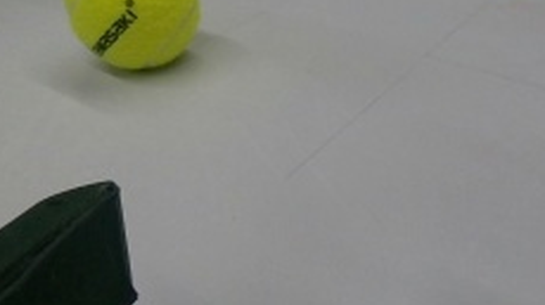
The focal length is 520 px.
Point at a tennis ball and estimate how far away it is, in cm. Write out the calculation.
Pixel: (131, 3)
Endpoints: (65, 2), (197, 2)
Apparent size = 197 - 65 = 132 px
Real size ≈ 6.3 cm
Distance from the camera = focal length · real size / apparent size = 520 · 6.3 / 132 = 24.8 cm
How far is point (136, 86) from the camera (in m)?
0.269
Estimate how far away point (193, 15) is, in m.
0.266
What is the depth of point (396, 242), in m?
0.185
